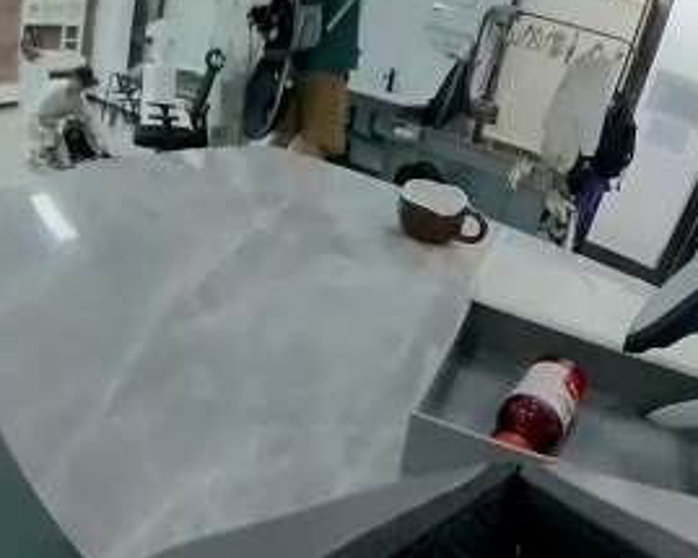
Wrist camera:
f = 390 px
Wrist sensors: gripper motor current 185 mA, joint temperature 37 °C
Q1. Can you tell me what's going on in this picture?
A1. A wrist or gripper camera looks across a pale marbled tabletop with a brown mug and an open grey compartment holding a red bottle, while people and clothes on a rack are visible in the room behind.

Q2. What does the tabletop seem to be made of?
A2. It looks like polished marble or a marble-patterned surface.

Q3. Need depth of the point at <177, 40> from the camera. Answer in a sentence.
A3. Its depth is about 455.6 centimeters.

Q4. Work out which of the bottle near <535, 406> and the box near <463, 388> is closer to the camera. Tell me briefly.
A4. Closer: the bottle

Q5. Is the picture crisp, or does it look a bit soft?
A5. It looks somewhat soft and blurry, especially in the background.

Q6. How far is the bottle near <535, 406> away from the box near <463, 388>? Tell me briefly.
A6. Close to 7.4 centimeters.

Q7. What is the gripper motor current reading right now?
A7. 185 mA

